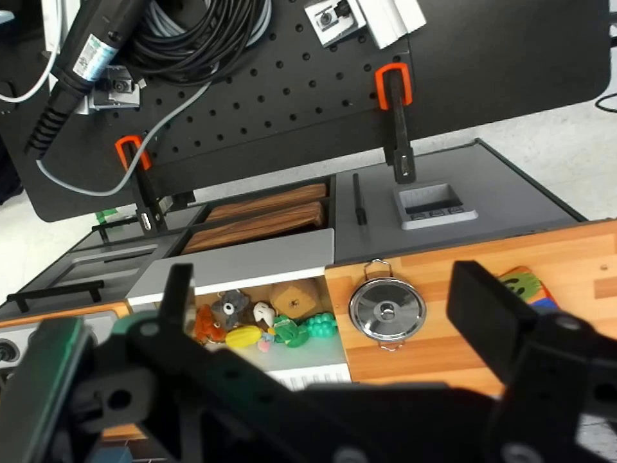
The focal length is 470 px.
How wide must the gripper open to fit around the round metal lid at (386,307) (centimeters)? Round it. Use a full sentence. The real width of the round metal lid at (386,307) is roughly 10 centimeters.
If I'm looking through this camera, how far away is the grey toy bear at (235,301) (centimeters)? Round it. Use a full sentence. The range from the camera to the grey toy bear at (235,301) is 81 centimeters.
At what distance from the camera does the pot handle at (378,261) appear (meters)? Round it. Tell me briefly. The pot handle at (378,261) sits 0.67 meters from the camera.
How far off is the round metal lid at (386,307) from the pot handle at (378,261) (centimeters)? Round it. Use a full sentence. The actual distance between the pot handle at (378,261) and the round metal lid at (386,307) is close to 7 centimeters.
